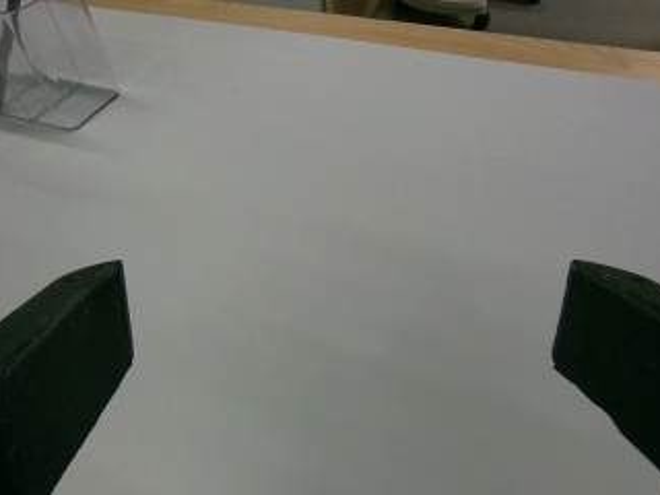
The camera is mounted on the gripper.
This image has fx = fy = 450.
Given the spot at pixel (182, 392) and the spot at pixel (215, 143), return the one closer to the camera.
The spot at pixel (182, 392).
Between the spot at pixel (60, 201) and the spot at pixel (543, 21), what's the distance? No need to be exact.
Approx. 1964 millimetres.
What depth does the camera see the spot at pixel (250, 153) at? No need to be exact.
Approx. 299 millimetres.
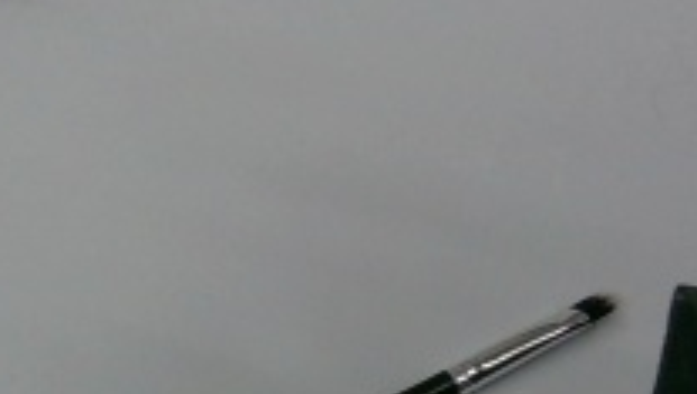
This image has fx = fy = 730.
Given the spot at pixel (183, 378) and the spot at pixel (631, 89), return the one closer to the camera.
The spot at pixel (183, 378).
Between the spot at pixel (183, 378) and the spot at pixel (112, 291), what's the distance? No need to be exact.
Approx. 35 millimetres.
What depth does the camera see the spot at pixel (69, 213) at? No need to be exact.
Approx. 216 millimetres.
